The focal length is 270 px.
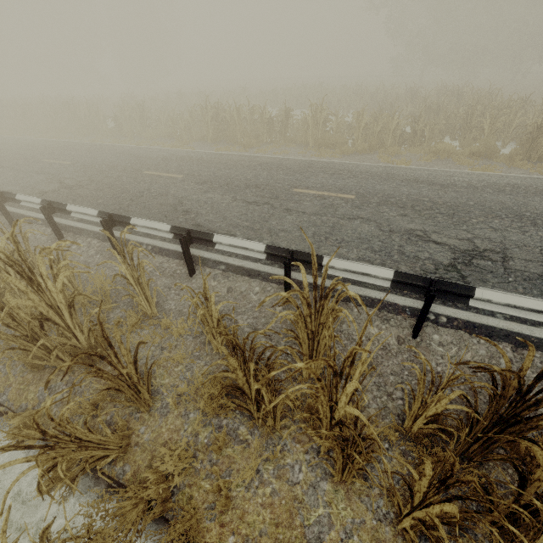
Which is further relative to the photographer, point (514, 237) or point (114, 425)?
point (514, 237)

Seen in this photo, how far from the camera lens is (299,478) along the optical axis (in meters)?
2.71

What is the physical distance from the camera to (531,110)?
1278cm

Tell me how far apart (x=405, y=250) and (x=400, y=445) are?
360 centimetres

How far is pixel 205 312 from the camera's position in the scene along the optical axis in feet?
10.5

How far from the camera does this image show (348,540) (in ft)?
7.76

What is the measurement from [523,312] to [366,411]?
7.69ft

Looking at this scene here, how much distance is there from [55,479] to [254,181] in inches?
314

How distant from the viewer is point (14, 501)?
3234mm

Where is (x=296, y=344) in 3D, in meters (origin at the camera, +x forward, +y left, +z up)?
(3.99, -0.37, -1.08)

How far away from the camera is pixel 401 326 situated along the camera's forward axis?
4141 millimetres

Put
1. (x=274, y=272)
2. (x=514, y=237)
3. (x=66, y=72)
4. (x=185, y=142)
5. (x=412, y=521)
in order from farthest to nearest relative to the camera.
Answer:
(x=66, y=72), (x=185, y=142), (x=514, y=237), (x=274, y=272), (x=412, y=521)

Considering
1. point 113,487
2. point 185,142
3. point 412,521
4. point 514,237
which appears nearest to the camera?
point 412,521

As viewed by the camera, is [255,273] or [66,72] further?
[66,72]

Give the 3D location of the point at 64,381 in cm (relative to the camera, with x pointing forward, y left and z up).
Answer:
(370, 282, -150)

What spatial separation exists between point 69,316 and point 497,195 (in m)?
9.62

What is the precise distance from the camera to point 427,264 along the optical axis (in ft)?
16.4

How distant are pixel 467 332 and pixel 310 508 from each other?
3.18 meters

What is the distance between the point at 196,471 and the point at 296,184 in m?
7.45

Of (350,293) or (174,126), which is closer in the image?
(350,293)

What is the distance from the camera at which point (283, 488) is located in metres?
2.66

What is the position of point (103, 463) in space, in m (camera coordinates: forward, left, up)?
(2.58, 1.60, -1.82)
